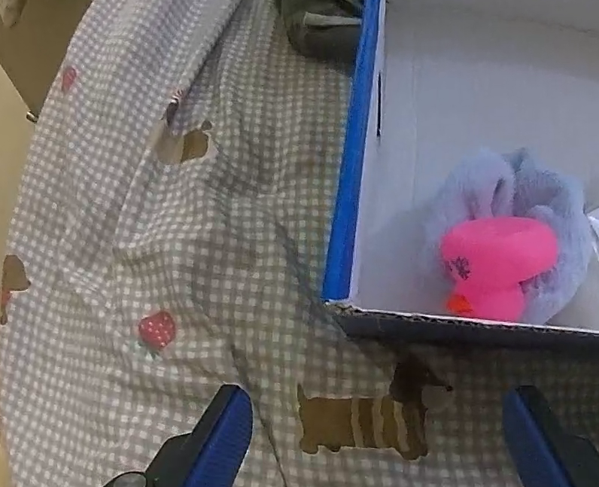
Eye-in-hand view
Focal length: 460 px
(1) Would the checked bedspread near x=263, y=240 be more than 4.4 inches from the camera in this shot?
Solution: yes
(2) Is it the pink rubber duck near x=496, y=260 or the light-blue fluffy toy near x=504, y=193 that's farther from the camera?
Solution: light-blue fluffy toy
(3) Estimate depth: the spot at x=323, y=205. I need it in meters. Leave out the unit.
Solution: 0.266
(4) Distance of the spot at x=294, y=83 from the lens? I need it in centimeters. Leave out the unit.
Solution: 31.8
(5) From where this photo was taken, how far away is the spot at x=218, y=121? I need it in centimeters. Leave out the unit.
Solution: 30.7
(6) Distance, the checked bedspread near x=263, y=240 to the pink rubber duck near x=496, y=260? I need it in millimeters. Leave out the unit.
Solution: 131
